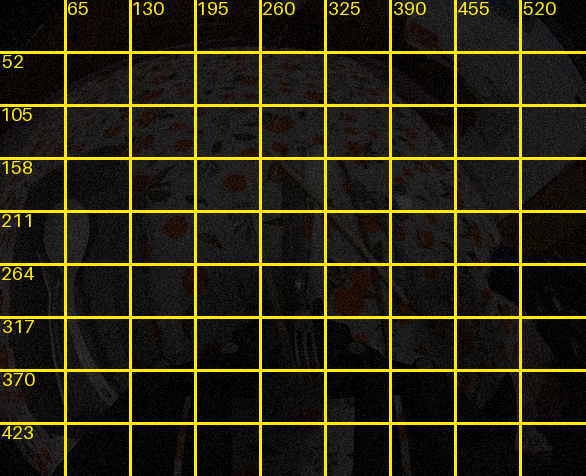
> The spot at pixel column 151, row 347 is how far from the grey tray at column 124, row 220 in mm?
Best guess: 88 mm.
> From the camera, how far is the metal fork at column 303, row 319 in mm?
Its depth is about 155 mm.
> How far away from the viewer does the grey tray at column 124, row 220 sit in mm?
Close to 124 mm.
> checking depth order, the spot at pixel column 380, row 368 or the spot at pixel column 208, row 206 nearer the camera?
Going with the spot at pixel column 380, row 368.
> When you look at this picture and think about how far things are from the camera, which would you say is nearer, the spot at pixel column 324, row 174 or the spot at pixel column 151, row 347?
The spot at pixel column 151, row 347 is nearer the lens.
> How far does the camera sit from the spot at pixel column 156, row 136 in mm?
Roughly 203 mm from the viewpoint.
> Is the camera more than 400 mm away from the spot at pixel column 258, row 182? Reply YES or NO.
NO.
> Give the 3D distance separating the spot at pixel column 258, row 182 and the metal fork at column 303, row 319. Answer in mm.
It's about 128 mm.
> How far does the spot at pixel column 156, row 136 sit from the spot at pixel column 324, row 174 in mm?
My estimate is 199 mm.
